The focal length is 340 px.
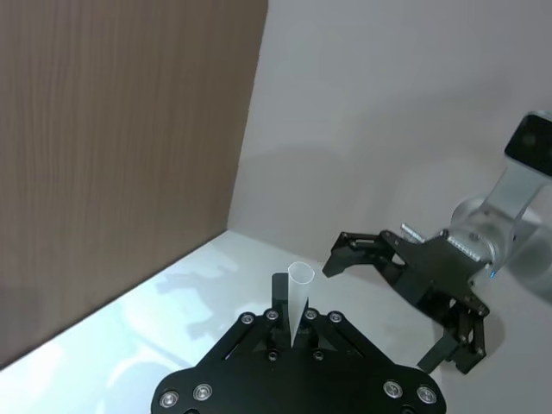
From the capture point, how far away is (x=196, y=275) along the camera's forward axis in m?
0.66

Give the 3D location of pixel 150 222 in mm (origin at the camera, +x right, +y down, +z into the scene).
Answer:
(-208, 19, 560)

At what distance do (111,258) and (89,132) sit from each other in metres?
0.20

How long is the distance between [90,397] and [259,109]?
0.62 metres

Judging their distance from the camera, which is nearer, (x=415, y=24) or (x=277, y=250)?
(x=415, y=24)

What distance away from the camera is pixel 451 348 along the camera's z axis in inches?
7.62

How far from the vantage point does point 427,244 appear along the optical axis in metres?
0.28

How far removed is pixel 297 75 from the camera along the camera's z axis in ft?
2.38

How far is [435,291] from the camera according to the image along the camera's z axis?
0.756 feet

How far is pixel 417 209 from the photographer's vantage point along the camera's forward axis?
0.72m

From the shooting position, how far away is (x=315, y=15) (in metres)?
0.68

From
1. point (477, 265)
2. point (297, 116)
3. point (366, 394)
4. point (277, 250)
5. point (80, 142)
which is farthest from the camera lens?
point (277, 250)

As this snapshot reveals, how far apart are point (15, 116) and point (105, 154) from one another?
11.9 cm

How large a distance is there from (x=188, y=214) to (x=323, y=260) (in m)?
0.35

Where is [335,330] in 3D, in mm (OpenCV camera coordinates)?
(23, 46, 130)

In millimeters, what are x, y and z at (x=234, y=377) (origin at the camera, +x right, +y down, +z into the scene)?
(-12, 48, 99)

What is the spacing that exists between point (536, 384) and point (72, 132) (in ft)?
3.27

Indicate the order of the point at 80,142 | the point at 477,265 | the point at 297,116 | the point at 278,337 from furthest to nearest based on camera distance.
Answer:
the point at 297,116
the point at 80,142
the point at 477,265
the point at 278,337

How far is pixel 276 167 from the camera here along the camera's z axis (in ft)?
2.64

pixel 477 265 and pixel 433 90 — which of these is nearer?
pixel 477 265

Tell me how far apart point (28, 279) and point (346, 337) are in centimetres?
39.3

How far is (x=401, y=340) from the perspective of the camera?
0.60 metres
